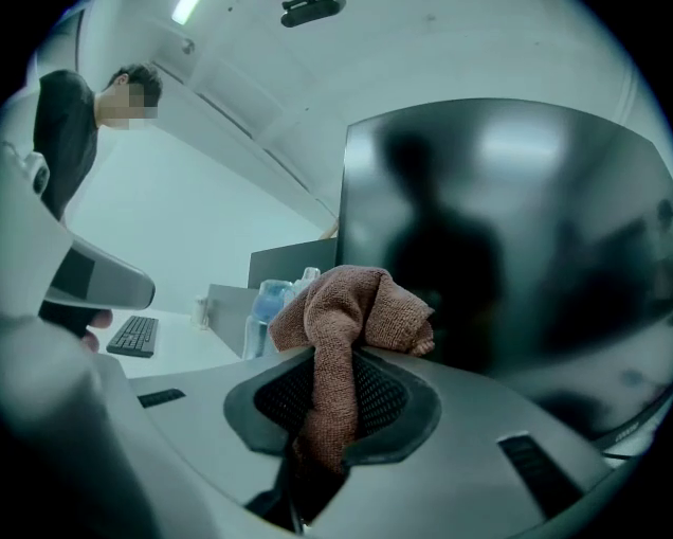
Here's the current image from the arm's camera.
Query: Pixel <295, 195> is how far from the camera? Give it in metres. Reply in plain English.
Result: It's about 2.89m away.
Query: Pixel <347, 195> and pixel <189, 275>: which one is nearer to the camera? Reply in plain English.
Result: Looks like pixel <347, 195>.
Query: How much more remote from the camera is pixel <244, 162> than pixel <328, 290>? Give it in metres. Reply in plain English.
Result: Looks like 1.88m.
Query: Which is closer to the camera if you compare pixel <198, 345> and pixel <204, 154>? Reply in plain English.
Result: That's pixel <198, 345>.
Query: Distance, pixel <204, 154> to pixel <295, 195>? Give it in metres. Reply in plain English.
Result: Roughly 1.72m.
